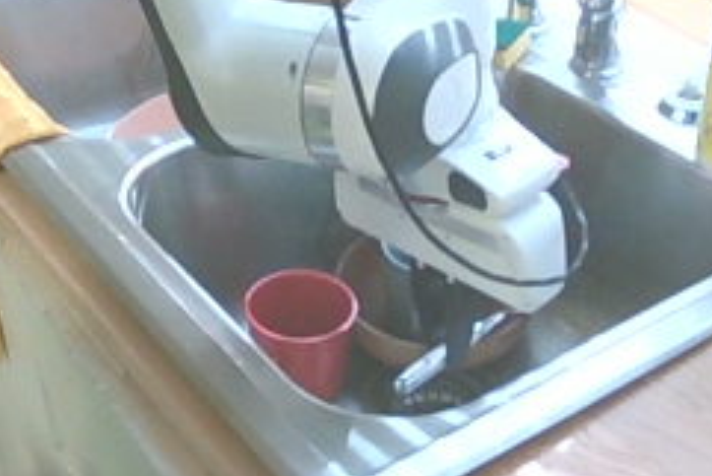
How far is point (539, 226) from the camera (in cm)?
75.7
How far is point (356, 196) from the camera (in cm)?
87.1
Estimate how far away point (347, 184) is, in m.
0.87
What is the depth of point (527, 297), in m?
0.77
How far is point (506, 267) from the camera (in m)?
0.78
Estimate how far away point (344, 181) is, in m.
0.87
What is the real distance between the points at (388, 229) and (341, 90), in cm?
22.7
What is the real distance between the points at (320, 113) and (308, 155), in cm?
3.5
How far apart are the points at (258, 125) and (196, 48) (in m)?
0.06
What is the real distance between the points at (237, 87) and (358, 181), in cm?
20.6
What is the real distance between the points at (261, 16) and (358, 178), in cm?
20.4
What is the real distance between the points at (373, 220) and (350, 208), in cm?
2.6
